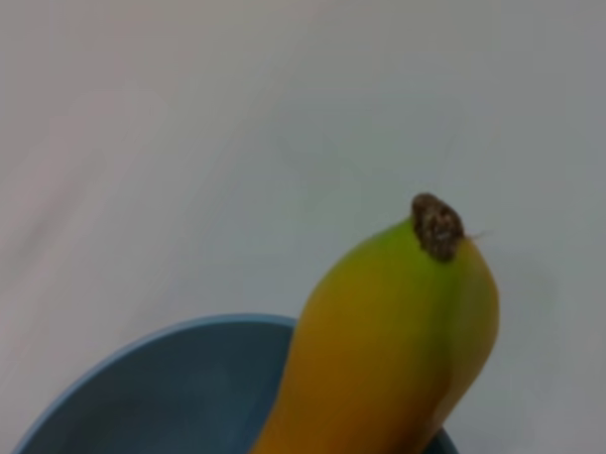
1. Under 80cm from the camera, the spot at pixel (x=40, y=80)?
yes
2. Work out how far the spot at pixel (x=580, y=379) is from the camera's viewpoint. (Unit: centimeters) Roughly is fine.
24cm
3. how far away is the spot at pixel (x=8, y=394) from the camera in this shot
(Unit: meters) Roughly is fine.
0.30m
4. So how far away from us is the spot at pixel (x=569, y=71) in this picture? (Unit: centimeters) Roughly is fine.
33cm
